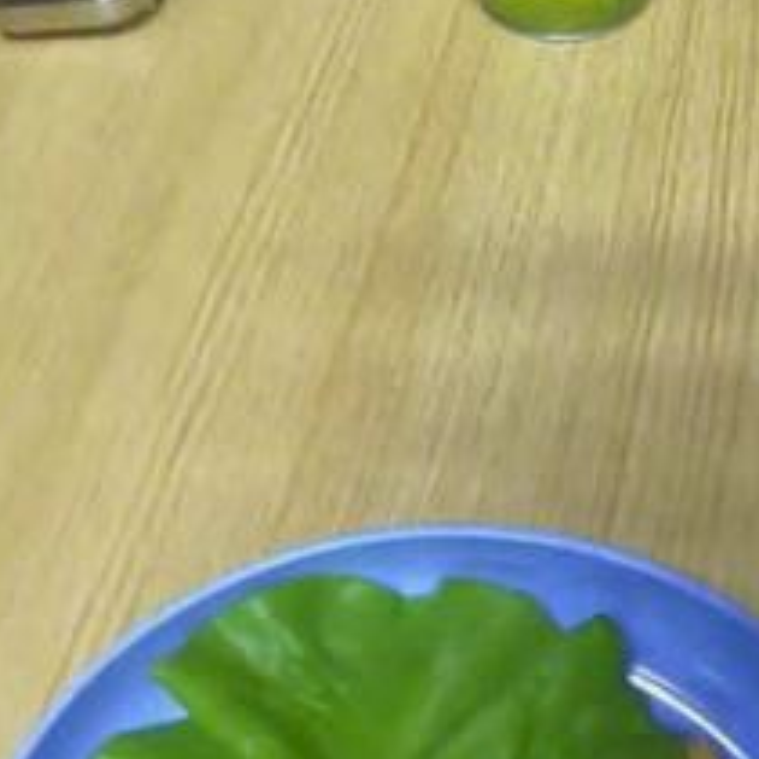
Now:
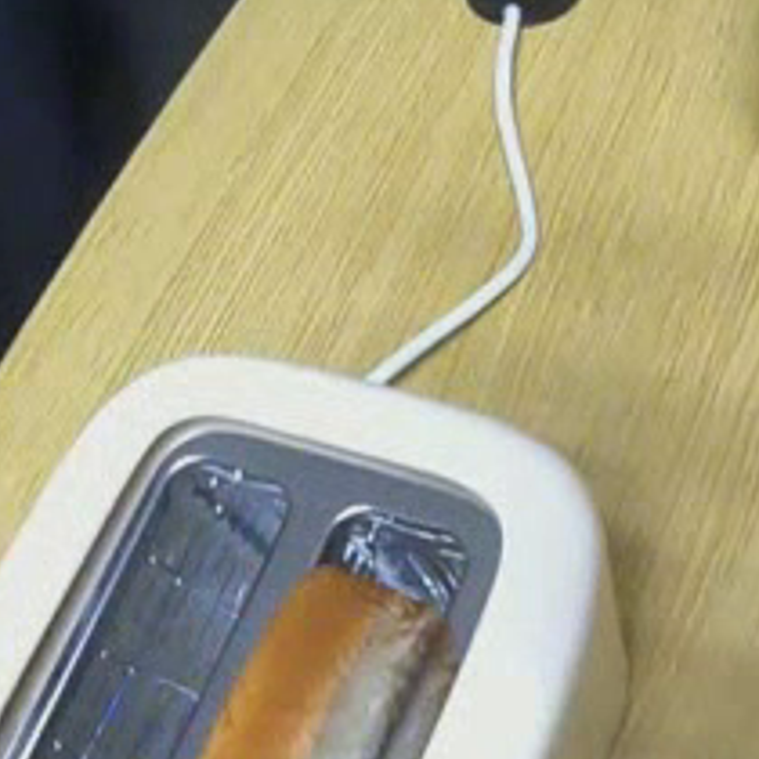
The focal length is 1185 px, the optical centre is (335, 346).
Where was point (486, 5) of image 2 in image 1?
out of view
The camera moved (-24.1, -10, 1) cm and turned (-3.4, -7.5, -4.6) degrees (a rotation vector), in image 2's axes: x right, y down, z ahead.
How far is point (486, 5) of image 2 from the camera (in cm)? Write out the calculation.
Match in image 1: out of view, so can't triangulate
Depth ≈ 53.5 cm
